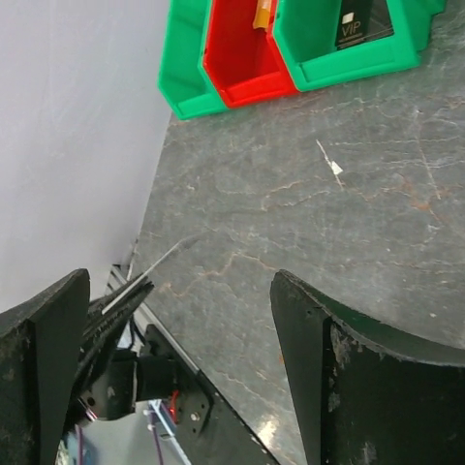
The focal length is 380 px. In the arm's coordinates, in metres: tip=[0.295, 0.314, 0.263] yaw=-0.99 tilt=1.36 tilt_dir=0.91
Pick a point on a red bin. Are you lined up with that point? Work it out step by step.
Red bin: pixel (245, 67)
Going straight down, the gripper lands at: (452, 308)
Offset right in the image ≈ -0.166 m
Offset up in the image ≈ 0.324 m
Image right, in the arm's axes = (cos(yaw), sin(yaw)) = (cos(-0.99), sin(-0.99)) = (0.549, -0.836)
Image up, in the arm's axes = (-sin(yaw), cos(yaw)) = (0.836, 0.549)
Move = offset right × image right + offset up × image up = -0.166 × (0.549, -0.836) + 0.324 × (0.836, 0.549) = (0.180, 0.317) m
New position = tip + move = (0.295, 0.314) + (0.180, 0.317) = (0.475, 0.631) m
Distance to move = √(0.180² + 0.317²) = 0.365 m
Lined up (within 0.02 m)? 0.365 ≥ 0.02, so no
